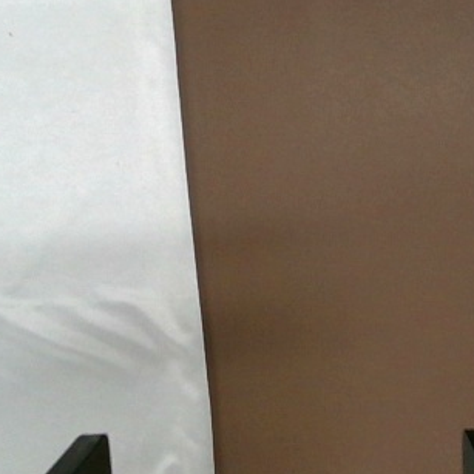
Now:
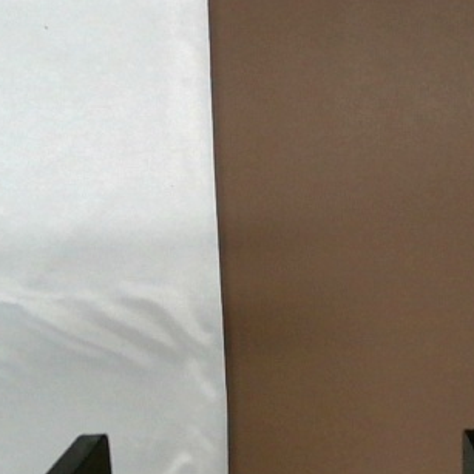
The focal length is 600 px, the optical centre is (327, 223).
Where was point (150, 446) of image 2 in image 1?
[135, 449]
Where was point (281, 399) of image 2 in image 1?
[264, 397]
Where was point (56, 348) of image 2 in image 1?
[37, 355]
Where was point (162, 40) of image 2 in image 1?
[128, 42]
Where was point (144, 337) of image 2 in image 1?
[124, 340]
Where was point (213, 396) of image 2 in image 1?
[196, 396]
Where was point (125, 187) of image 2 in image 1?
[98, 191]
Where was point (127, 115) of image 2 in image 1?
[96, 118]
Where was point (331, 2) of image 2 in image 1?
out of view
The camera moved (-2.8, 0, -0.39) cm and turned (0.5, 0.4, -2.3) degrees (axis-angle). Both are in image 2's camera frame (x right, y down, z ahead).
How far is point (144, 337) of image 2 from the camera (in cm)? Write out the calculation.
Same point in image 1: (124, 340)
Lens distortion: small
Without the rotation = (124, 340) rotated by (-0.5, -0.4, 2.3) degrees = (114, 337)
Shift in x = 114 - 144 = -30 px
Pixels from centre = 114 - 327 = -213 px
Depth = (focal length · move right - pixels from centre · move ahead) / shift = (600 · (-2.8) - (-213) · (-0.39)) / (-30) = (-1680 - 83.07) / (-30) = -1763.07 / (-30) = 58.8 cm
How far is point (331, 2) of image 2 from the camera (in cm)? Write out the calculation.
Same point in image 1: out of view, so can't triangulate
Depth by eye ≈ 55.2 cm
